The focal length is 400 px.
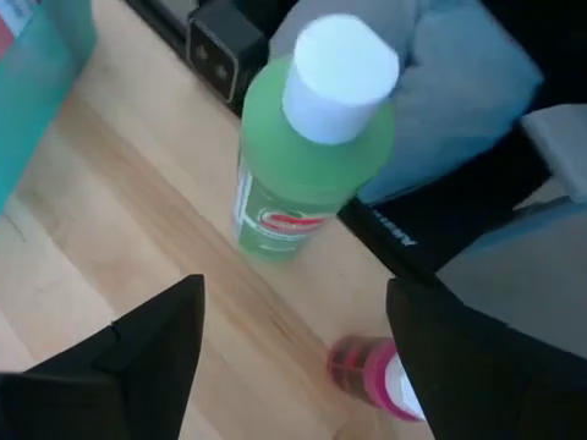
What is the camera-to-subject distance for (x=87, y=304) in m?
0.22

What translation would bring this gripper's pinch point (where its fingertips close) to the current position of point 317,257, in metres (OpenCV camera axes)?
(0.013, 0.004, 0.144)

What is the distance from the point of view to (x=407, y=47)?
0.48 meters

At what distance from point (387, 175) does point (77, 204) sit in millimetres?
365

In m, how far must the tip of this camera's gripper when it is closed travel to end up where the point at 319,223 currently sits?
0.06

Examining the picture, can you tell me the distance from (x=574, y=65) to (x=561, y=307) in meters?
0.92

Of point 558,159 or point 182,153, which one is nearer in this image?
point 182,153

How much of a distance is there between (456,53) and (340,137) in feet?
1.47

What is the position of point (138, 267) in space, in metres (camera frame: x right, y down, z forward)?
(-0.093, 0.028, 0.230)

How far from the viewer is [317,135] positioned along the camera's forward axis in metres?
0.11

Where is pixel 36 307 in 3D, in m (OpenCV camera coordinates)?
(-0.147, 0.050, 0.213)

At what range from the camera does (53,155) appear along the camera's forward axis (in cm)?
23.8

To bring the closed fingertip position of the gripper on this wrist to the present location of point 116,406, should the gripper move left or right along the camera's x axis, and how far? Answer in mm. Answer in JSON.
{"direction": "left", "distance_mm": 27}

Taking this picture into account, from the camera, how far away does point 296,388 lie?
230 millimetres

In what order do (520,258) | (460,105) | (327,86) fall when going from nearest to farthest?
(327,86)
(460,105)
(520,258)

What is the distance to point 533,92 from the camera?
21.23 inches

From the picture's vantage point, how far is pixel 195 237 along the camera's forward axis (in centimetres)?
24.2

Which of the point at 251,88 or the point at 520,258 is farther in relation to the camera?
the point at 520,258

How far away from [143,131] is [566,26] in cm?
49.9

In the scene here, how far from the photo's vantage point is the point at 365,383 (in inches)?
6.90

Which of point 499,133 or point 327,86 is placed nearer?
point 327,86

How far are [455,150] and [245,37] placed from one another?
15.21 inches

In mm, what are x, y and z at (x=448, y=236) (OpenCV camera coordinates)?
(207, 22, 550)

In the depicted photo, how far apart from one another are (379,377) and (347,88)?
120mm

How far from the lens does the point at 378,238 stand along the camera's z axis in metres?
0.27

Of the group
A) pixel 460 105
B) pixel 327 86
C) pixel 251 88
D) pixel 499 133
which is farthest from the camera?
pixel 499 133

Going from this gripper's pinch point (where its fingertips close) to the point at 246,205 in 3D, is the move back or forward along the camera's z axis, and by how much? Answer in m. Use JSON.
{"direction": "forward", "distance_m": 0.054}
